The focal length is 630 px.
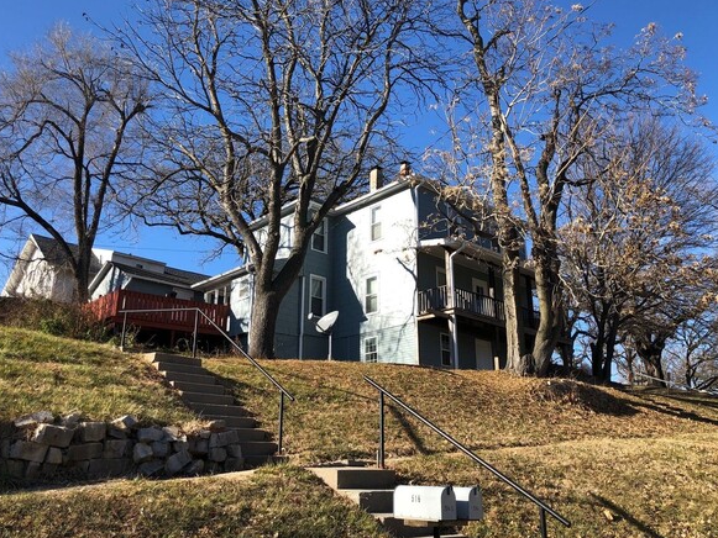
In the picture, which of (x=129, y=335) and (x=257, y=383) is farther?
(x=129, y=335)

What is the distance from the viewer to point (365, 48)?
16652 mm

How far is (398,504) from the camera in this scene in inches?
223

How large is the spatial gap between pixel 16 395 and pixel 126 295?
11.9 metres

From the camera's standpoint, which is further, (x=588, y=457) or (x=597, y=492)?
(x=588, y=457)

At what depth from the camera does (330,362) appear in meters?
16.2

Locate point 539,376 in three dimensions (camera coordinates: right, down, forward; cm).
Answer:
(486, 291, 1716)

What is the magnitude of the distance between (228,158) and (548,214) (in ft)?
30.3

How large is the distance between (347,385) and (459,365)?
11289 millimetres

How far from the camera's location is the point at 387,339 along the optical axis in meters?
24.6

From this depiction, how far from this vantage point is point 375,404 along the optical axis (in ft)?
41.4

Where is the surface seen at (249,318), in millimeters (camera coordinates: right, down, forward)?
(-4533, 2058, 25908)

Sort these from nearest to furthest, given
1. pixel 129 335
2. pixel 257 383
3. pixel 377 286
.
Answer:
pixel 257 383, pixel 129 335, pixel 377 286

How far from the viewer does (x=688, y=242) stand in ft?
65.4

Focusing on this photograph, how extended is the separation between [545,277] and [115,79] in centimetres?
1906

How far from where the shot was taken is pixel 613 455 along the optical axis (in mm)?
10499

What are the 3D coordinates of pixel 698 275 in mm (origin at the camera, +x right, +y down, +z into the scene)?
(7687, 151, 14456)

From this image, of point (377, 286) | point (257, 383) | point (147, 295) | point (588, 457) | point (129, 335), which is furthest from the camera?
point (377, 286)

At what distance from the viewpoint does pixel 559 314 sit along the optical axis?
1704cm

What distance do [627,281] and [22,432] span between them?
1267 cm

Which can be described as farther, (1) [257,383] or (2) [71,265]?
(2) [71,265]

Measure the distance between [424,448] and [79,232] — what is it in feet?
68.7

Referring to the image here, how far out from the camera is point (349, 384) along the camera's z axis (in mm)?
13688
